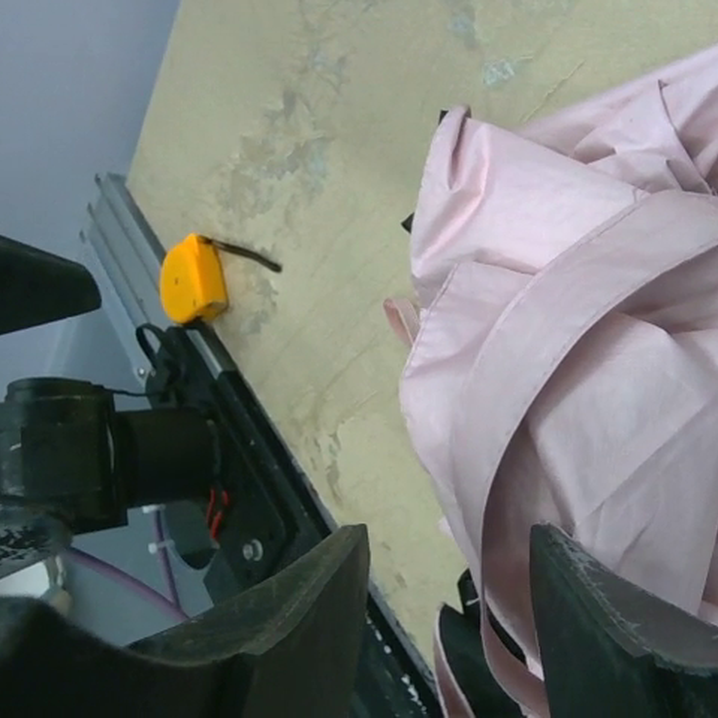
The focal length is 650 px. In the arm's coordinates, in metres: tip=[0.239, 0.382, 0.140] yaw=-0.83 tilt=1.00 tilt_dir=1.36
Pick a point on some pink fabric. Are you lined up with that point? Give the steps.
Pink fabric: pixel (714, 382)
Spot straight below the gripper: (473, 520)
Gap right in the image ≈ 0.047 m
Gap up in the image ≈ 0.033 m
Image right, in the arm's axes = (cos(yaw), sin(yaw)) = (cos(-0.83), sin(-0.83)) = (0.675, -0.738)
Image up, in the arm's axes = (-sin(yaw), cos(yaw)) = (0.738, 0.675)
Move = gap right × image right + gap up × image up = 0.047 × (0.675, -0.738) + 0.033 × (0.738, 0.675) = (0.056, -0.012) m
Target = tip + move = (0.239, 0.382) + (0.056, -0.012) = (0.295, 0.370) m
Distance to move = √(0.056² + (-0.012)²) = 0.057 m
Lined up (within 0.02 m)? 0.057 ≥ 0.02, so no
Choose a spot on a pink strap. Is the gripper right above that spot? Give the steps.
Pink strap: pixel (678, 223)
Spot straight below the gripper: (473, 520)
Gap right in the image ≈ 0.034 m
Gap up in the image ≈ 0.072 m
Image right, in the arm's axes = (cos(yaw), sin(yaw)) = (cos(-0.83), sin(-0.83)) = (0.675, -0.738)
Image up, in the arm's axes = (-sin(yaw), cos(yaw)) = (0.738, 0.675)
Move = gap right × image right + gap up × image up = 0.034 × (0.675, -0.738) + 0.072 × (0.738, 0.675) = (0.076, 0.024) m
Target = tip + move = (0.239, 0.382) + (0.076, 0.024) = (0.315, 0.406) m
Distance to move = √(0.076² + 0.024²) = 0.080 m
Lined up (within 0.02 m)? 0.080 ≥ 0.02, so no
